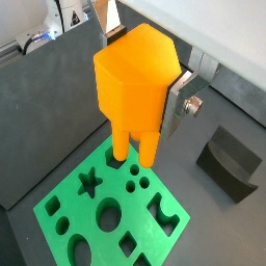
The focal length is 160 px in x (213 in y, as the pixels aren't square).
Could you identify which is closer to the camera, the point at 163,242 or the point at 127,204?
the point at 163,242

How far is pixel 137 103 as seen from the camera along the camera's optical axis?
0.12 meters

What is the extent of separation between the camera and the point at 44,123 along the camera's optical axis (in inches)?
15.73

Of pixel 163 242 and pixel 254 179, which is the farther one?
pixel 254 179

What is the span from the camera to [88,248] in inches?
13.44

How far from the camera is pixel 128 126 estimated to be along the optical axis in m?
0.14

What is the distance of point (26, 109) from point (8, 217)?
0.620 ft

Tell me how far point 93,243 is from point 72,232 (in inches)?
1.75

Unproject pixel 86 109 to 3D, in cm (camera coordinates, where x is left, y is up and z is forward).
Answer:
(12.1, 5.2, 45.7)

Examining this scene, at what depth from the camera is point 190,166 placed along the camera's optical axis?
1.421 ft

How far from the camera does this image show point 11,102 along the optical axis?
1.186 ft

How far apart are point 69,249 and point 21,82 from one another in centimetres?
29.3

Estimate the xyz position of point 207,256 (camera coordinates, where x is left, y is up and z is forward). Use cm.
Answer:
(-16.4, -19.4, 34.1)

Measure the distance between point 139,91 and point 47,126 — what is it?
14.15 inches

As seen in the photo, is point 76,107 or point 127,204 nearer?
point 127,204

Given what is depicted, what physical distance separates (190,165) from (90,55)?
356mm

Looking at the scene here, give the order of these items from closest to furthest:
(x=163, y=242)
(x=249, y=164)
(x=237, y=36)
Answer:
(x=237, y=36), (x=163, y=242), (x=249, y=164)

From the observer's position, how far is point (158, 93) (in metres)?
0.12

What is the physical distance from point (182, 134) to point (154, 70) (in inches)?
15.27

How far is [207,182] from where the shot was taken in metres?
0.41

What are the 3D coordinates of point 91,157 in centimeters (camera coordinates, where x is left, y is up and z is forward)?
(8.9, -4.1, 38.4)

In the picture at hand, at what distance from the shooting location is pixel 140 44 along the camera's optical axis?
135 millimetres

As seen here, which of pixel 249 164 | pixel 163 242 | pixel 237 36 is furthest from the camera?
pixel 249 164
